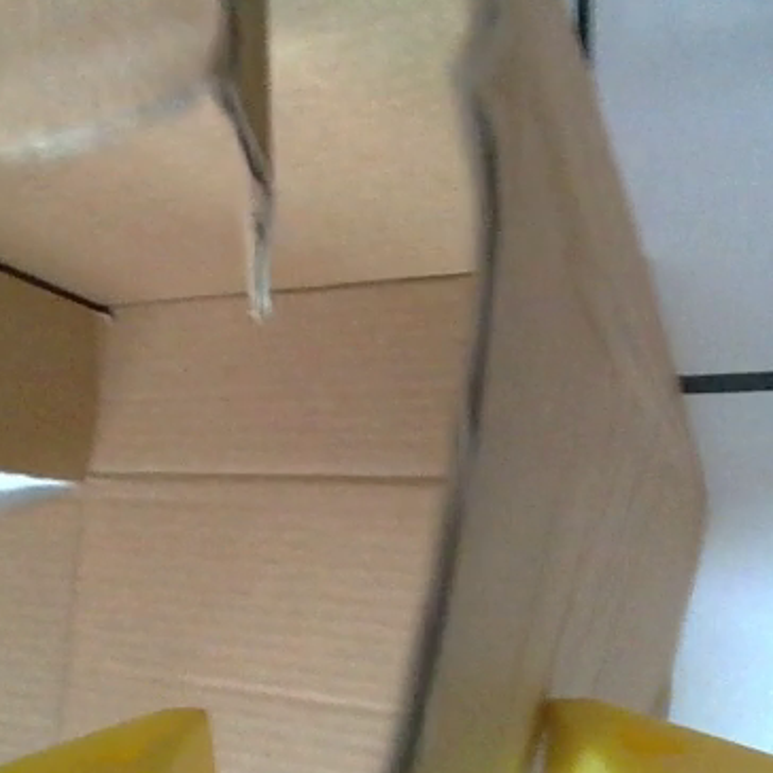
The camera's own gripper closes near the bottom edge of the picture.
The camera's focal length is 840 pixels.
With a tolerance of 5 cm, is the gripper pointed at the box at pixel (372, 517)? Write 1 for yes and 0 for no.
1
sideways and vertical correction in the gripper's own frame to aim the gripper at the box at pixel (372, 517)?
Move 0.1 in to the right and 1.2 in down.
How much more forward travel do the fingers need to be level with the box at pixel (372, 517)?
That'd be 3.8 in.
